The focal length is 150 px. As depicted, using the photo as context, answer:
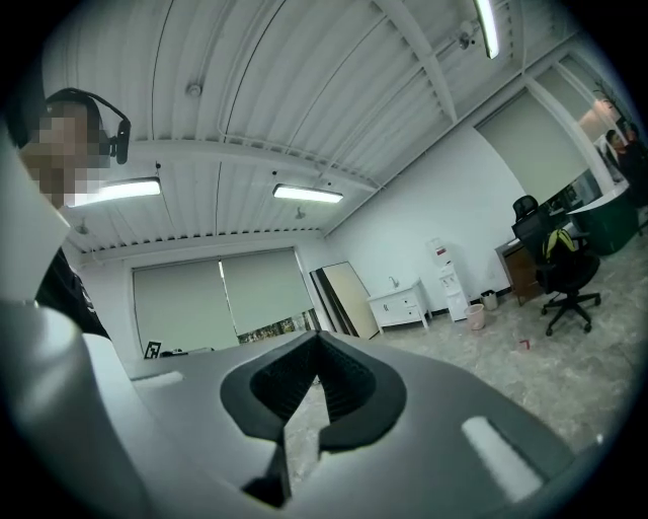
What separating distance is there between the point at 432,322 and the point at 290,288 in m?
3.044

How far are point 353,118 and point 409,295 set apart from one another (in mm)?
2851

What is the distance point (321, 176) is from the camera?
206.4 cm

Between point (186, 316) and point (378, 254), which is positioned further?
point (378, 254)

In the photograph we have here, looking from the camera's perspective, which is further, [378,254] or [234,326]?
[378,254]

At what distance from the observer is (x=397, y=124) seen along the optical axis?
1.713 meters

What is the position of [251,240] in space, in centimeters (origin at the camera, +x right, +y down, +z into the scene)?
(-148.7, -31.1, 313.9)

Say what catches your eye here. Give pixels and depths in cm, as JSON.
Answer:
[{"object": "white cabinet", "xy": [402, 305], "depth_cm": 255.4}]

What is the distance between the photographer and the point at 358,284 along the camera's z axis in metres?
3.716

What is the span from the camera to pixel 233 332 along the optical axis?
8.101 ft

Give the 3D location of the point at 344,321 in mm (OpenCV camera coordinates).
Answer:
(527, 1440, 3119)

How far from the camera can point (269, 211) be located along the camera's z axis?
2.769m

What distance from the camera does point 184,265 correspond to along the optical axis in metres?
2.424

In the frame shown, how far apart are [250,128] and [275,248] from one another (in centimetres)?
276.9

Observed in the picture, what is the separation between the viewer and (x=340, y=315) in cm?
321.6

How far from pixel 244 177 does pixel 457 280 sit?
133.19 inches

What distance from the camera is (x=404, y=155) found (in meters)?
2.354

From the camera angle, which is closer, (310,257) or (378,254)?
(378,254)
